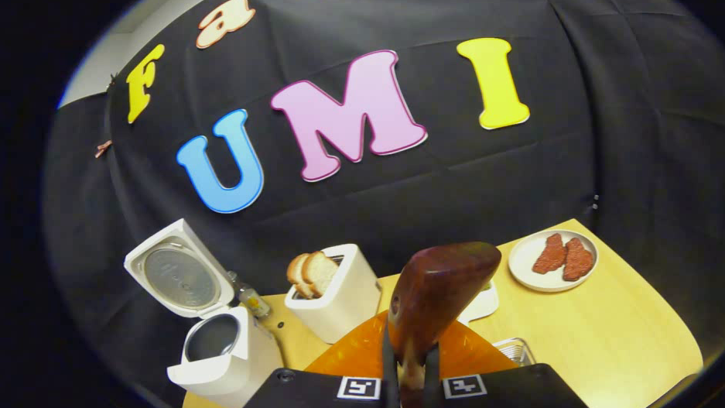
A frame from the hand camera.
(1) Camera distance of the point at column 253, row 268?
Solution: 79.8 centimetres from the camera.
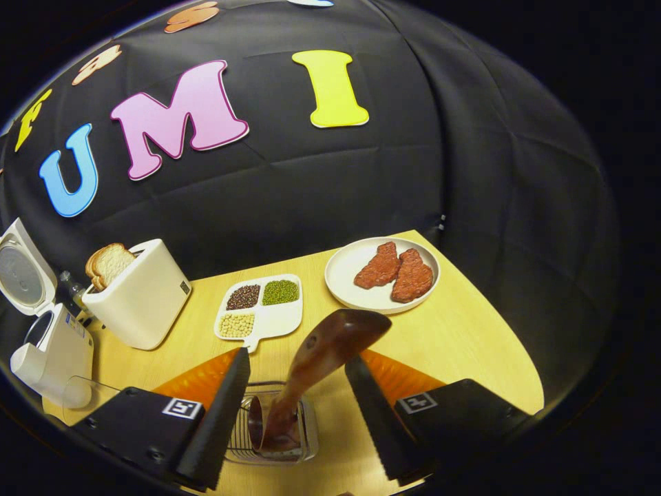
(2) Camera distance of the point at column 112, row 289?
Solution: 21.3 centimetres from the camera.
